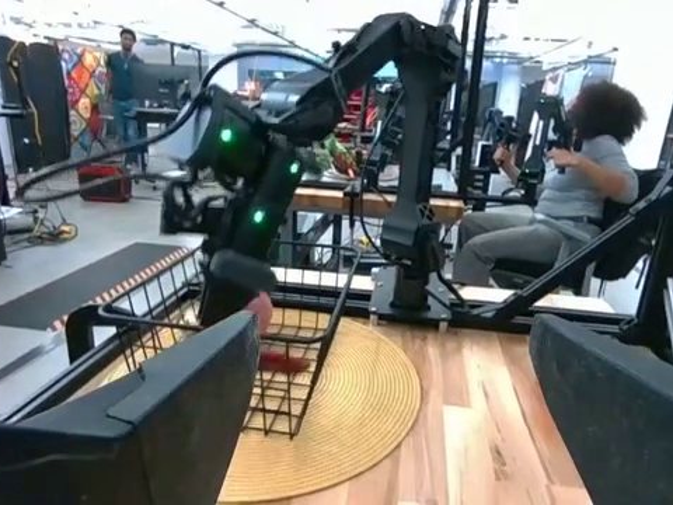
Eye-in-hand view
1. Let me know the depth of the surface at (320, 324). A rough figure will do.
69cm
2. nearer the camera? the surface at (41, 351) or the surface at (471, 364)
The surface at (471, 364)
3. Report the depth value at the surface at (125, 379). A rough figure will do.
7cm
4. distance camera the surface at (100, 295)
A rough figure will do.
276cm
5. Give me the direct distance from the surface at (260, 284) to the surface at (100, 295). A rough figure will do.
267cm
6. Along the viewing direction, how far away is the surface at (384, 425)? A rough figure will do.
47cm
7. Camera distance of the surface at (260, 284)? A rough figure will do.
45cm
